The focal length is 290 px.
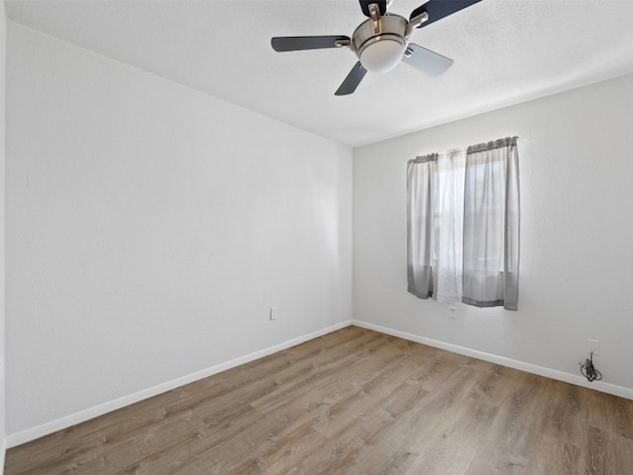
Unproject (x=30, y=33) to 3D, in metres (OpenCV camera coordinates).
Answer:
(-1.78, -1.27, 1.84)

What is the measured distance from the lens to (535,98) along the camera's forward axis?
2.73m

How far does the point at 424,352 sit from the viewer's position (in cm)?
323

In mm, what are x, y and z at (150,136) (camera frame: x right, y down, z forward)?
(-1304, -797, 2321)

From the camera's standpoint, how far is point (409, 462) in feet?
5.51

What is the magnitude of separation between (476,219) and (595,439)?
1845mm

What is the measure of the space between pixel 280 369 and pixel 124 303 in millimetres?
1469

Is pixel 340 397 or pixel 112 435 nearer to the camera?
pixel 112 435

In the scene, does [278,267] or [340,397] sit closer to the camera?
[340,397]

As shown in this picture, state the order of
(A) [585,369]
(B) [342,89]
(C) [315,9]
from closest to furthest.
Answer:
(C) [315,9]
(B) [342,89]
(A) [585,369]

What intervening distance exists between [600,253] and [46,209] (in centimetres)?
414

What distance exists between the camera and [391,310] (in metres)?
3.79

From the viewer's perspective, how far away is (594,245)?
246cm

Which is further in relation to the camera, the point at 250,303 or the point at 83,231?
the point at 250,303

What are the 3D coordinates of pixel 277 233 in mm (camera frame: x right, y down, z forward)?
(-428, -49, 3247)

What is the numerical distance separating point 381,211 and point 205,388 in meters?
2.81

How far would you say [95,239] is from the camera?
2076mm

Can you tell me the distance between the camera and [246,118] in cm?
295

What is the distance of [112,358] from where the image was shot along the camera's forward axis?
2.15m

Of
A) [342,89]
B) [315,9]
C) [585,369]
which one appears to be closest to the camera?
[315,9]

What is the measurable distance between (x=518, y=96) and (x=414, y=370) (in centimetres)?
273

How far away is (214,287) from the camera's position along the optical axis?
2709mm

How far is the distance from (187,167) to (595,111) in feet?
11.4
